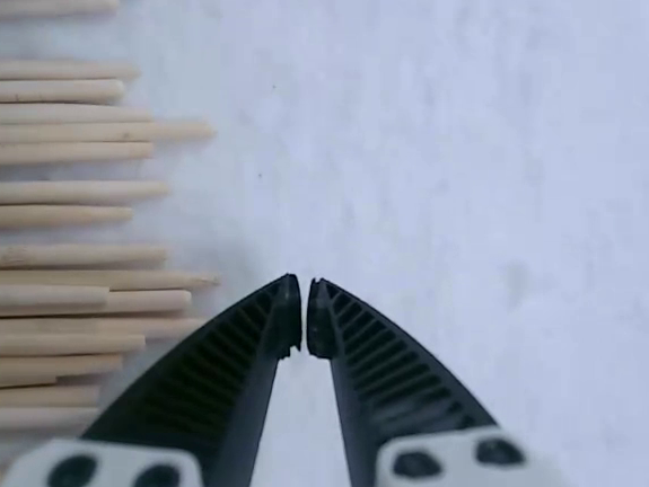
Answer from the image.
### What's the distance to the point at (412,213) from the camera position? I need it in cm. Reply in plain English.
The point at (412,213) sits 16.3 centimeters from the camera.

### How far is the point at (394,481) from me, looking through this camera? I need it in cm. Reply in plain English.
From the viewpoint of this photo, the point at (394,481) is 7.5 centimeters away.

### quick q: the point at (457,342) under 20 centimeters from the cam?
yes

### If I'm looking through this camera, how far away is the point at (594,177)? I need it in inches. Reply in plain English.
From where the picture was taken, the point at (594,177) is about 7.0 inches away.

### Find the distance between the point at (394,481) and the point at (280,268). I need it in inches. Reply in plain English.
The Euclidean distance from the point at (394,481) to the point at (280,268) measures 3.4 inches.

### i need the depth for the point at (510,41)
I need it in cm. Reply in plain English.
Relative to the camera, the point at (510,41) sits at a depth of 18.0 centimeters.

